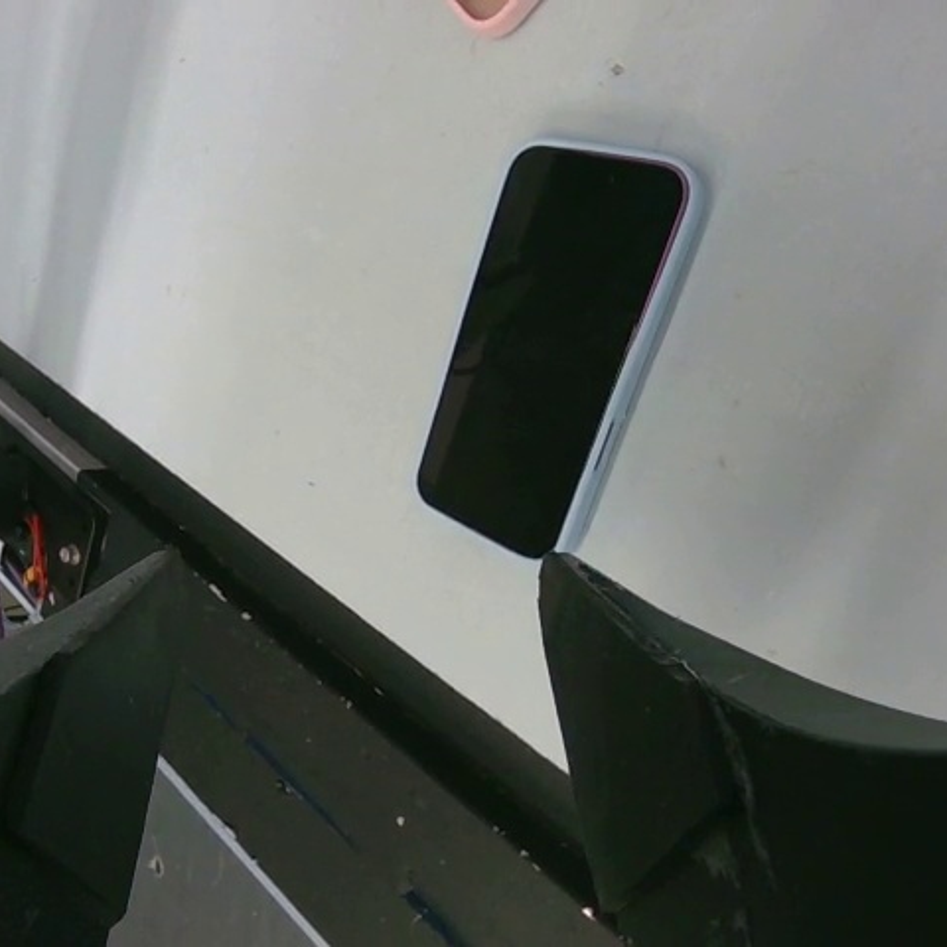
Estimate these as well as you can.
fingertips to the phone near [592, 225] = 18 centimeters
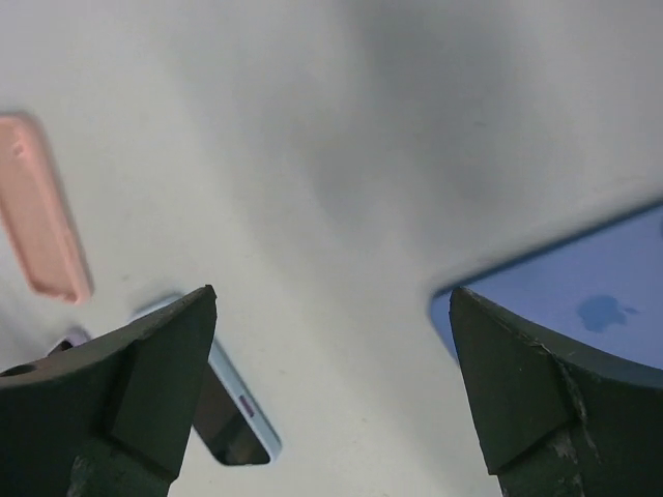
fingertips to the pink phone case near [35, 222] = 31 centimeters
